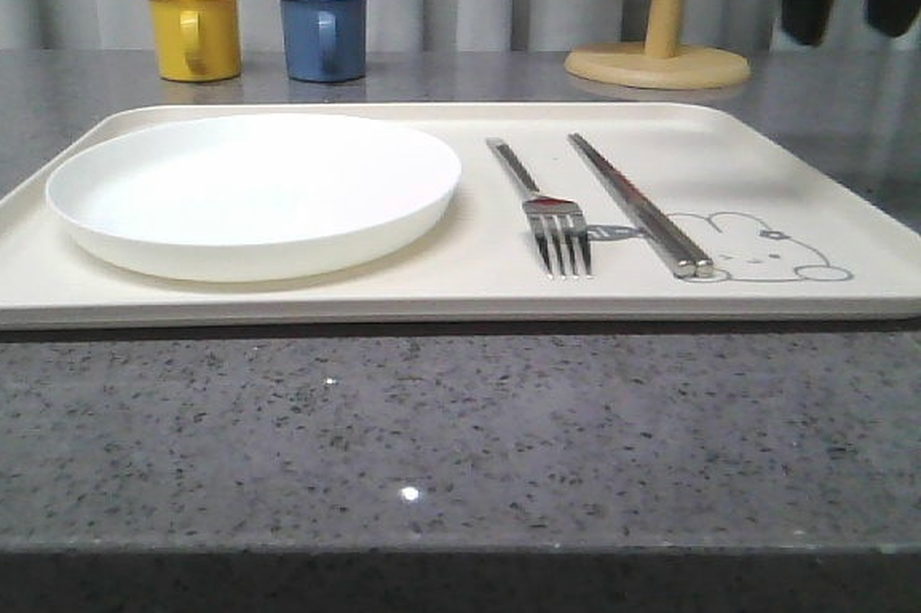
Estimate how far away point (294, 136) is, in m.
0.444
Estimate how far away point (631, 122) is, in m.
0.501
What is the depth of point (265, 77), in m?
0.778
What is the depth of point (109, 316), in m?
0.259
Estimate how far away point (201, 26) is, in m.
0.613
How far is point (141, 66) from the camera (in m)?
0.778
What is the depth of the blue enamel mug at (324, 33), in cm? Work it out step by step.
Physical size ≈ 6.4 cm
Edges: (284, 33), (364, 33)
Size in the image = 364 - 284 = 80 px
Focal length ≈ 790 px
Depth = focal length * physical size / size in the image = 790 * 6.4 / 80 = 63.2 cm
